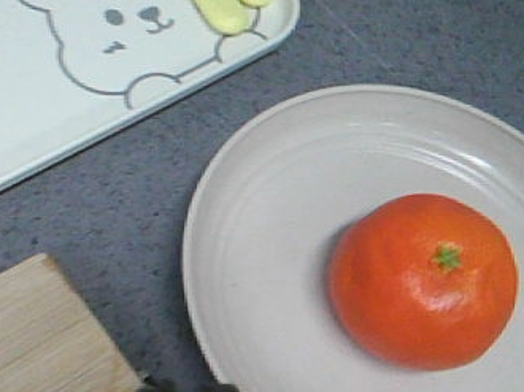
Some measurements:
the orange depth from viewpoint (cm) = 29.4
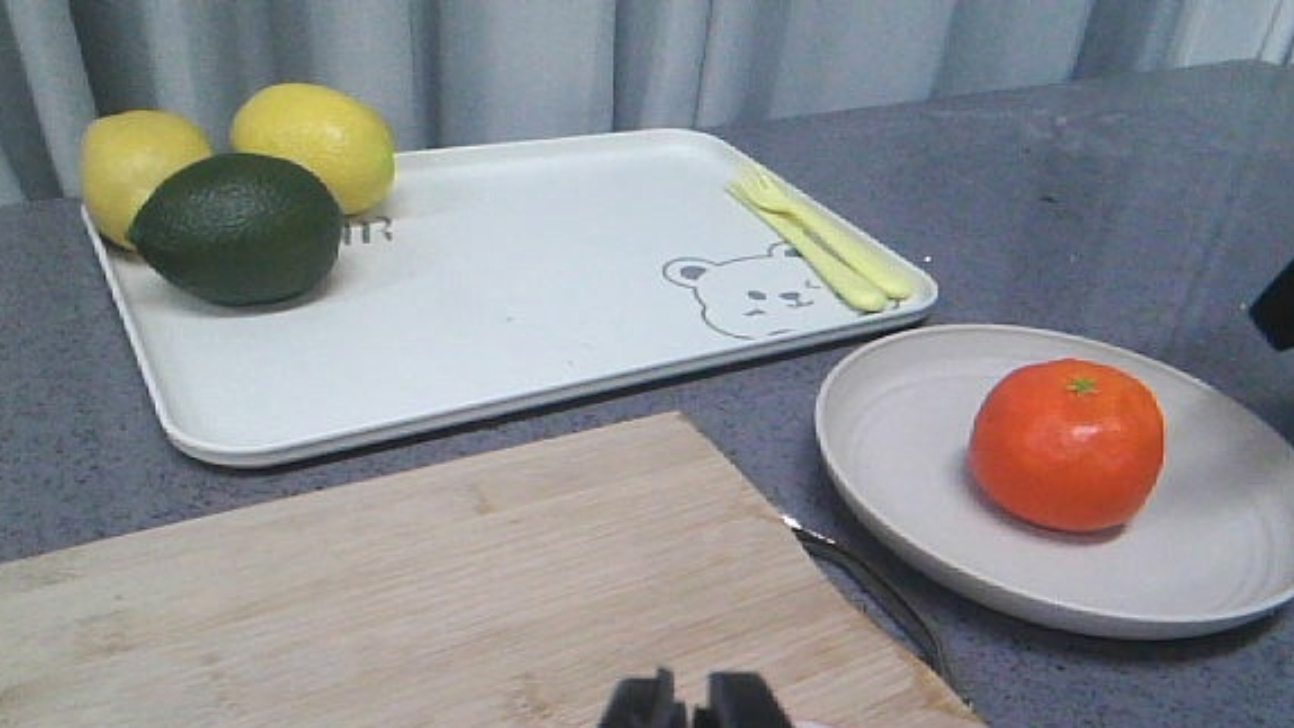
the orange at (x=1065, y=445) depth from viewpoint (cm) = 40.6
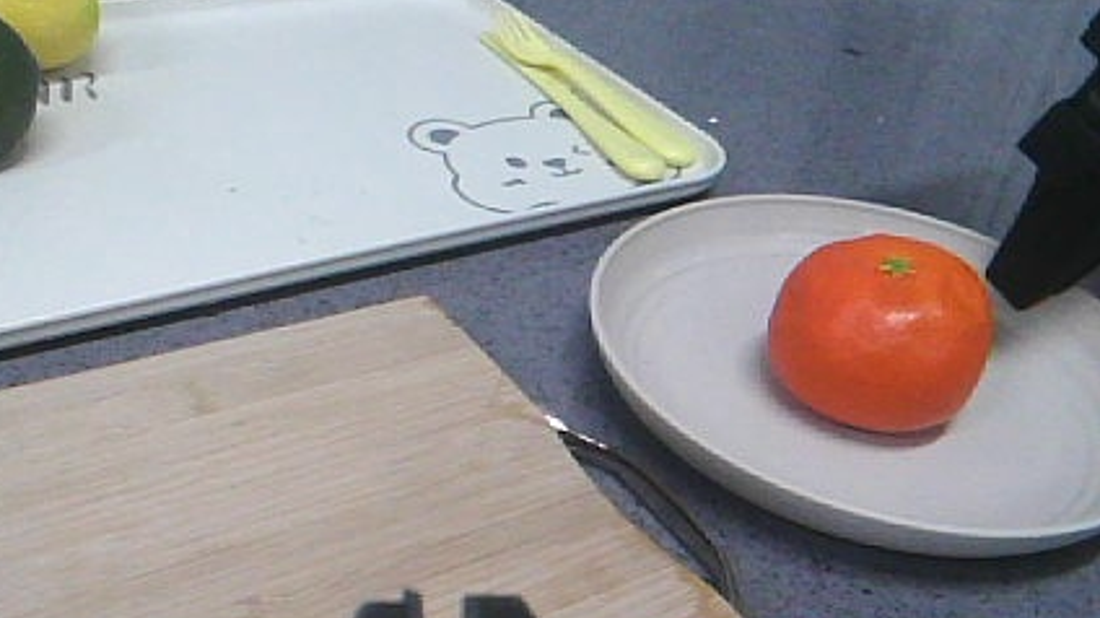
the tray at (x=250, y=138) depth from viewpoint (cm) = 56.8
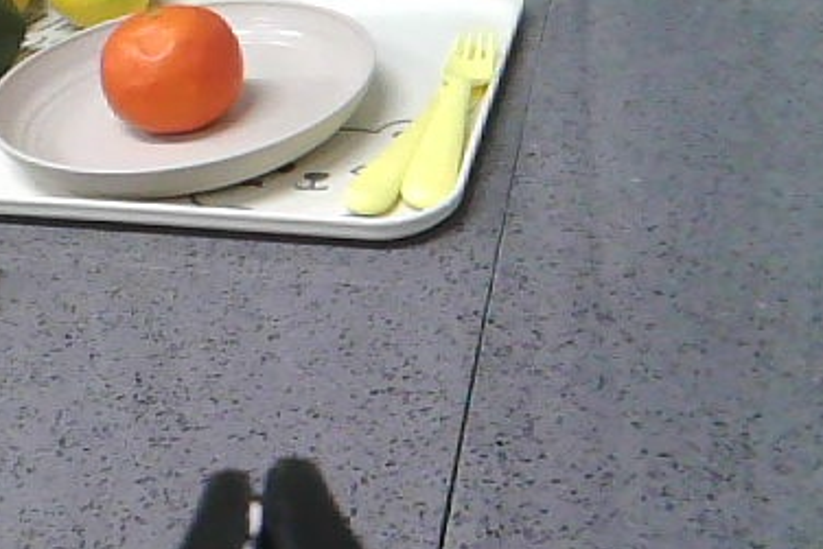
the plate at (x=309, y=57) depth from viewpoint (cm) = 60.4
